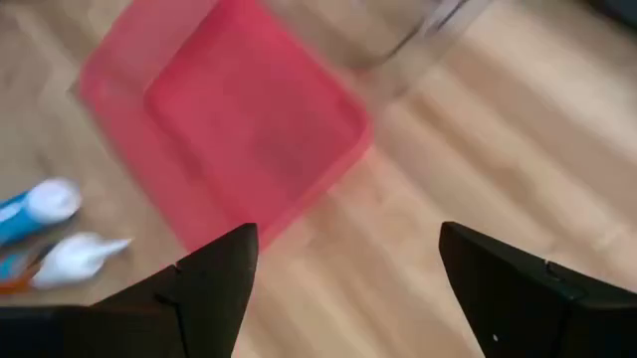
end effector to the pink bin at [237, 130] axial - 23.7 cm
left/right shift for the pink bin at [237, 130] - left: 10.2 cm
